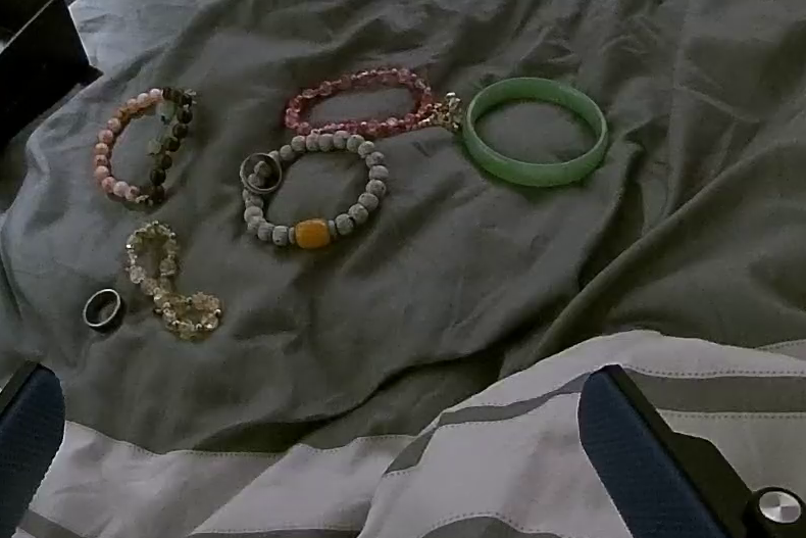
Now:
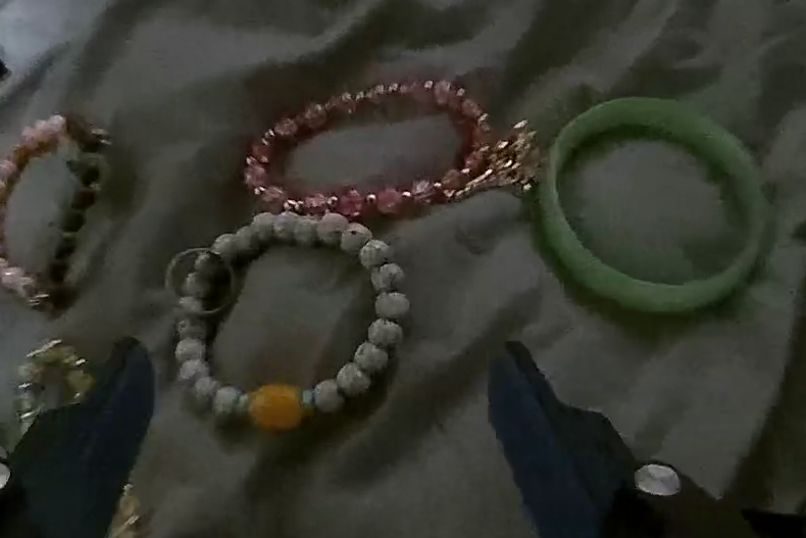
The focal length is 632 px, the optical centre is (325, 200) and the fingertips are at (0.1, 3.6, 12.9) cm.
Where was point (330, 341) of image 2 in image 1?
[341, 198]
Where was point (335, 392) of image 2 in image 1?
[348, 220]
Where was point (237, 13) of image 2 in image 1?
[275, 30]
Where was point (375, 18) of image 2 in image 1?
[361, 36]
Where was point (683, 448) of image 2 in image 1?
[555, 250]
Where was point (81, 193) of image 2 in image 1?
[179, 128]
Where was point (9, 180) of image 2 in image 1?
[115, 131]
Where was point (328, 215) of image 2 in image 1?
[338, 132]
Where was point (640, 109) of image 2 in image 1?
[527, 84]
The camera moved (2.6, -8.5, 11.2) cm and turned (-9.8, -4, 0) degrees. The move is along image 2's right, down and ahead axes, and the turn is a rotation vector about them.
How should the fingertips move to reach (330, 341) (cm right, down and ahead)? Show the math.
In image 1: (341, 198)
Lens distortion: small
Without the rotation = (341, 198) rotated by (9.8, 4, 0) degrees = (386, 88)
Shift in y = 88 - 341 = -253 px
Pixels from centre = 88 - 200 = -112 px
Depth = (focal length * move down - pixels from centre * move ahead) / shift = (632 * (-8.5) - (-112) * 11.2) / (-253) = (-5372 - (-1254.4)) / (-253) = -4117.6 / (-253) = 16.3 cm
Right of the camera = (x - centre x) * depth / focal length = (330 - 325) * 16.3 / 632 = 0.1 cm
Down from the camera = (y - centre y) * depth / focal length = (341 - 200) * 16.3 / 632 = 3.6 cm
From the fingertips = (right, down, depth) - fingertips = (0.1, 3.6, 16.3) - (0.1, 3.6, 12.9) = (0.0, 0.0, 3.4) cm
Between the fingers? no
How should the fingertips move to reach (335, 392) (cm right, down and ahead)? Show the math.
In image 1: (348, 220)
Lens distortion: small
Without the rotation = (348, 220) rotated by (9.8, 4, 0) degrees = (393, 111)
Shift in y = 111 - 392 = -281 px
Pixels from centre = 111 - 200 = -89 px
Depth = (focal length * move down - pixels from centre * move ahead) / shift = (632 * (-8.5) - (-89) * 11.2) / (-281) = (-5372 - (-996.8)) / (-281) = -4375.2 / (-281) = 15.6 cm
Right of the camera ~ 0.3 cm
Down from the camera ~ 4.9 cm
From the fingertips = (right, down, depth) - fingertips = (0.3, 4.9, 15.6) - (0.1, 3.6, 12.9) = (0.2, 1.3, 2.7) cm
Between the fingers? no
